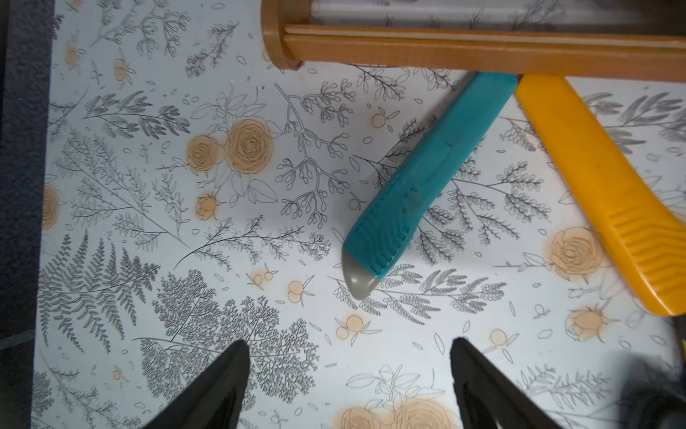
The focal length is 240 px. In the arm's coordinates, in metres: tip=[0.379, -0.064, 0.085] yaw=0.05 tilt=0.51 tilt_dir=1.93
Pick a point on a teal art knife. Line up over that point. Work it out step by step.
Teal art knife: at (427, 186)
Going straight down, the gripper lands at: (362, 300)
Gap right in the image ≈ 0.039 m
Gap up in the image ≈ 0.066 m
Image right, in the arm's axes = (cos(yaw), sin(yaw)) = (cos(0.05), sin(0.05)) = (0.999, 0.050)
Image up, in the arm's axes = (-sin(yaw), cos(yaw)) = (-0.050, 0.999)
Move = gap right × image right + gap up × image up = 0.039 × (0.999, 0.050) + 0.066 × (-0.050, 0.999) = (0.036, 0.068) m
Target = tip + move = (0.379, -0.064) + (0.036, 0.068) = (0.415, 0.004) m
Distance to move = √(0.036² + 0.068²) = 0.077 m
Lined up already (within 0.02 m)? 0.077 ≥ 0.02, so no
